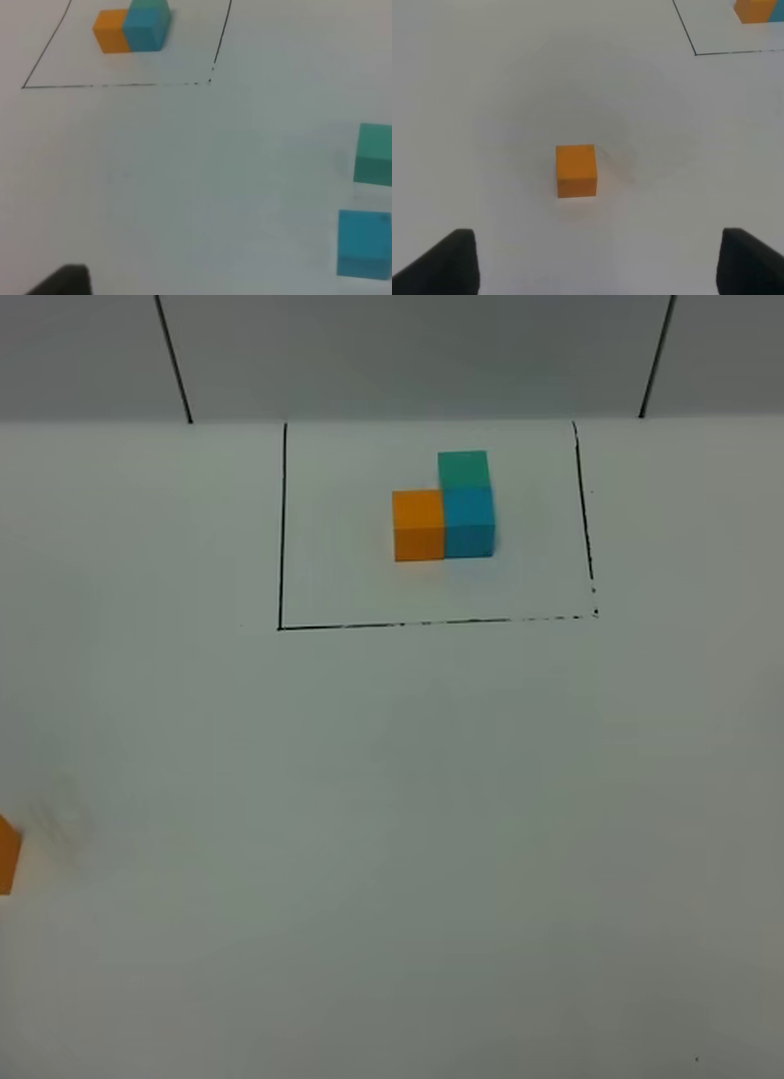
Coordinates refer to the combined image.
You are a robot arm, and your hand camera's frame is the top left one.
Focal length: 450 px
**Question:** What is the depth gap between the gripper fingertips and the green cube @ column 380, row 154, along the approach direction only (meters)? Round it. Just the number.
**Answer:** 0.26

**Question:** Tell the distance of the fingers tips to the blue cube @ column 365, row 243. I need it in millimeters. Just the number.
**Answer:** 250

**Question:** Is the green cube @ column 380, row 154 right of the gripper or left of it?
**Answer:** right

